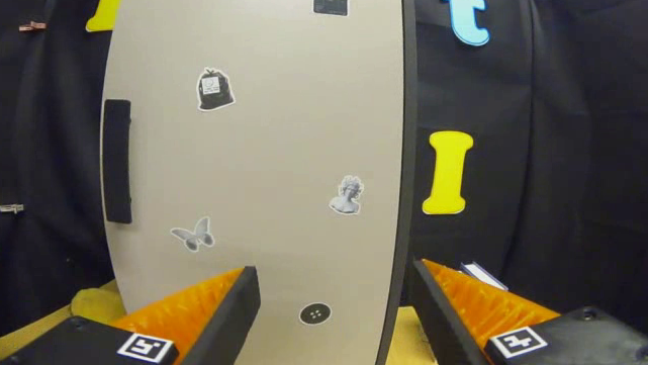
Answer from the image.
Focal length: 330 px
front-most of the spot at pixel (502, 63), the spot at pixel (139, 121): the spot at pixel (139, 121)
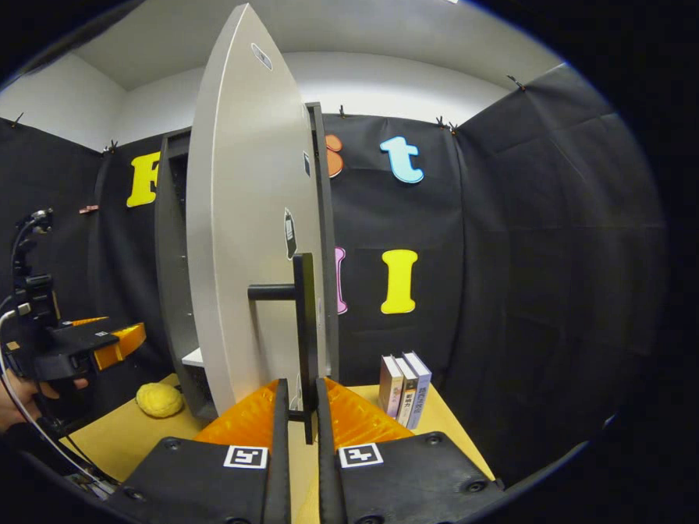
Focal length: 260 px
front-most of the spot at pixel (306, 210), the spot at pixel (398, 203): the spot at pixel (306, 210)
